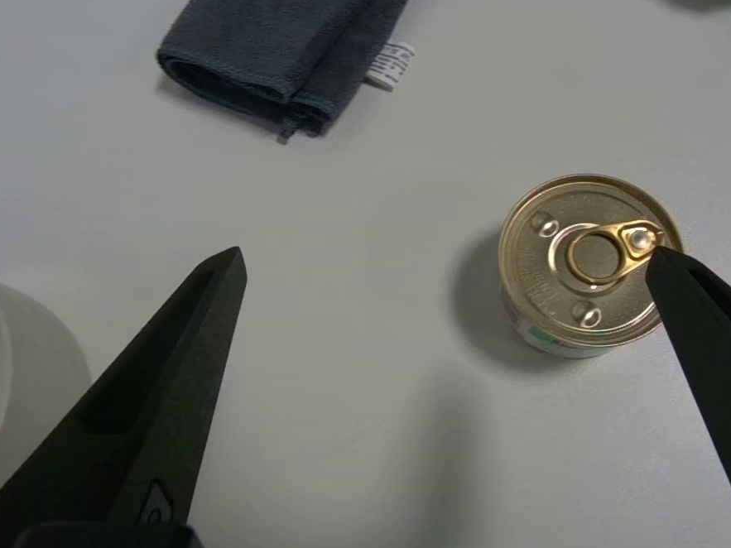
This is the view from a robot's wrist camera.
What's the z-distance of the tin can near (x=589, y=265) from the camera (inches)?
I'd say 7.5 in.
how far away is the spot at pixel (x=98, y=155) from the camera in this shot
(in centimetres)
It's roughly 31.3 cm from the lens.
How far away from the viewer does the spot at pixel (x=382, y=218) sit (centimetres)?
The spot at pixel (x=382, y=218) sits about 26.7 cm away.
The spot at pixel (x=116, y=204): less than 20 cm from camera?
no
